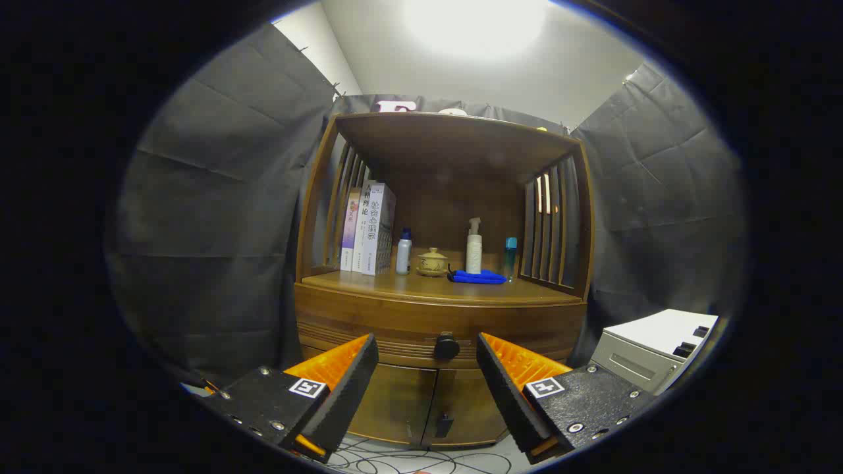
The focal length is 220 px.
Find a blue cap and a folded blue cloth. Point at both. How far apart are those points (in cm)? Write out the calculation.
Blue cap: pixel (406, 234), depth ≈ 56.5 cm
Folded blue cloth: pixel (477, 278), depth ≈ 50.8 cm
Difference in the image plane ≈ 21.7 cm
Depth difference = 56.5 − 50.8 = 5.7 cm
Straight-line distance = √(difference in the image plane² + depth difference²) = √(21.7² + 5.7²) = 22.4 cm
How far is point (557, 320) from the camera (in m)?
0.312
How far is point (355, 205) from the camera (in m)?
0.513
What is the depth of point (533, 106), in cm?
141.2
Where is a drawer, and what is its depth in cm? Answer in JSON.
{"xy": [396, 326], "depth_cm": 31.3}
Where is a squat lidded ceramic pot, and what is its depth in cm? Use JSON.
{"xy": [432, 262], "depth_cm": 55.9}
